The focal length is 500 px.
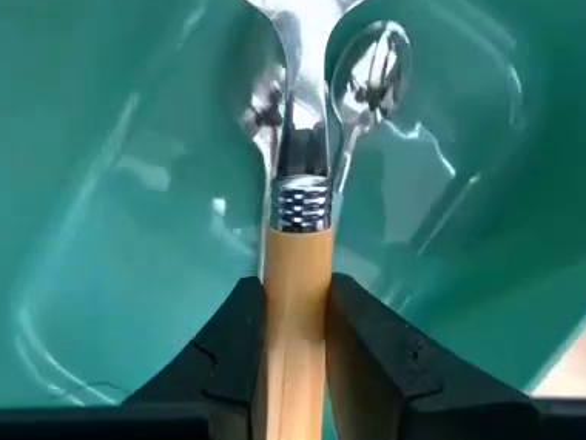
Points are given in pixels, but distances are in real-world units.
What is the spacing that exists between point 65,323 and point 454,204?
179 mm

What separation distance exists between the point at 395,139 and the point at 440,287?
0.218ft

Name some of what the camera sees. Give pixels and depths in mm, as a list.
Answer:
- wooden-handled spoon [295,278]: 95 mm

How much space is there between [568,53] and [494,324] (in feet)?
0.324

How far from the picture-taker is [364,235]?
21.9cm

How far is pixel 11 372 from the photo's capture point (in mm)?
212

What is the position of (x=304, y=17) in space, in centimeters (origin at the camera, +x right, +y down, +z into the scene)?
(0.2, -3.7, 9.3)

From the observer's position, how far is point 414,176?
21.5 centimetres

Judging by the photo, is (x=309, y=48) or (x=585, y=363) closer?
(x=309, y=48)

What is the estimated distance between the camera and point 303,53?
0.093 meters

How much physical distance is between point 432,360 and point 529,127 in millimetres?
171

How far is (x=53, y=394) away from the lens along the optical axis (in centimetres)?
22.5

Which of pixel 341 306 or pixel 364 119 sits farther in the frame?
pixel 364 119

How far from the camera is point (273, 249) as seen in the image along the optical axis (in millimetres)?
97

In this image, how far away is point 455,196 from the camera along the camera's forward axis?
218 millimetres

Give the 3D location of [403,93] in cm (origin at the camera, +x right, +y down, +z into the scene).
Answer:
(4.4, -5.1, 20.5)

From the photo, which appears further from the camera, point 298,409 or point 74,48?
point 74,48

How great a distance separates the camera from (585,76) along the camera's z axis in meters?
0.180
